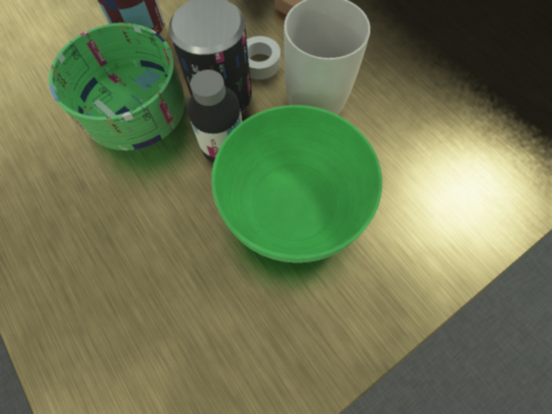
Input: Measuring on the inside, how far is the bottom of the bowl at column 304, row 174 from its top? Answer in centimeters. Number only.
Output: 6.4
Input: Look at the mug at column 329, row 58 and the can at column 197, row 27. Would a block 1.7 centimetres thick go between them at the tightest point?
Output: yes
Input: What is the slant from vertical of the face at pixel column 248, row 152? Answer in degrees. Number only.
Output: 30
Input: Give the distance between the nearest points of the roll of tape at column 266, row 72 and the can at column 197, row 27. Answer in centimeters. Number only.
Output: 0.7
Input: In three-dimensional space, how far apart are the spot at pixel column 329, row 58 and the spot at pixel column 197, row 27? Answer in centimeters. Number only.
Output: 12.9
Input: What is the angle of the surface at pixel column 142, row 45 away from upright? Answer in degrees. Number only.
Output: 1
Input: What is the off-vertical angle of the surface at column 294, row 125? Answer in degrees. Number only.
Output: 16
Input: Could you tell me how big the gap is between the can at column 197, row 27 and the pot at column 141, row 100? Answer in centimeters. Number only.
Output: 0.7
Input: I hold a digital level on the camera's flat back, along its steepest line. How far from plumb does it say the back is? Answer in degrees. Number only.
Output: 68
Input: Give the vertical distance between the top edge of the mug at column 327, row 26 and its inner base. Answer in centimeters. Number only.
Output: 10.4
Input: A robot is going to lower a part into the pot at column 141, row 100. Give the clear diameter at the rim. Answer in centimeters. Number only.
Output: 12.4
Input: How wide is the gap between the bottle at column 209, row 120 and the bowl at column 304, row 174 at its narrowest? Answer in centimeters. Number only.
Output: 0.7
